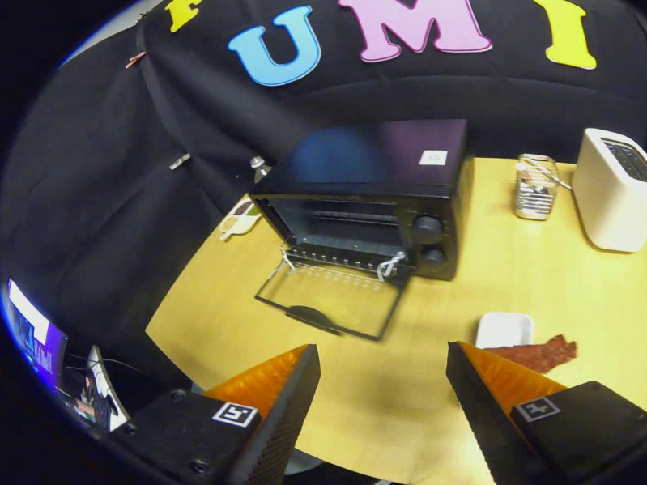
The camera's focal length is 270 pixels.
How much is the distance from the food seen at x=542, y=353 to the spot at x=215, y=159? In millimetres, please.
About 1173 mm apart.

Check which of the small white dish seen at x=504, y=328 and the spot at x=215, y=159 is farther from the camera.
The spot at x=215, y=159, it's more distant.

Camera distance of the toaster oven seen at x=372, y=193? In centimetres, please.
Roughly 29.8 cm.

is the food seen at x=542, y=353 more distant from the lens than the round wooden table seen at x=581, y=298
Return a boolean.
false

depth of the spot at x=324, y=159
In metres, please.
0.407 m.

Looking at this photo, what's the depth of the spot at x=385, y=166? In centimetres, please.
About 32.5 cm from the camera.

